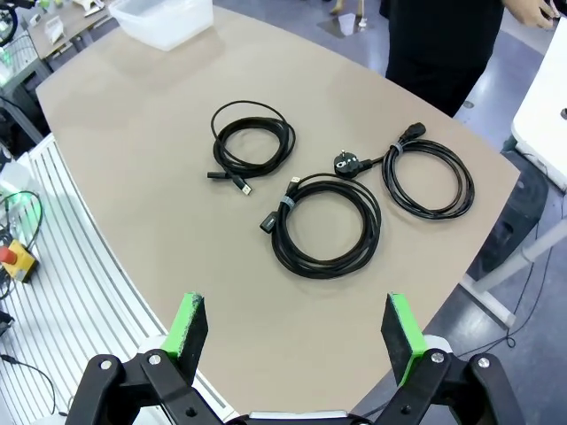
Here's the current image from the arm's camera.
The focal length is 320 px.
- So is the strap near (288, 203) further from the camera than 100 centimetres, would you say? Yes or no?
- No
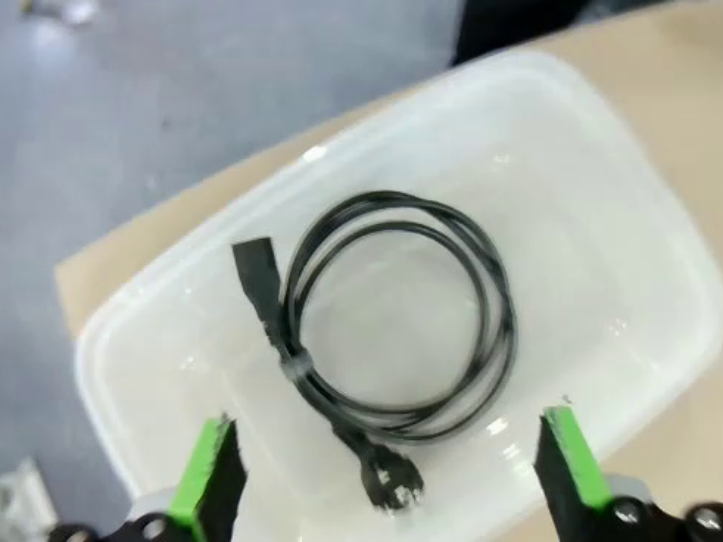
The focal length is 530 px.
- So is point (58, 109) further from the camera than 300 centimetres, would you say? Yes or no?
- No
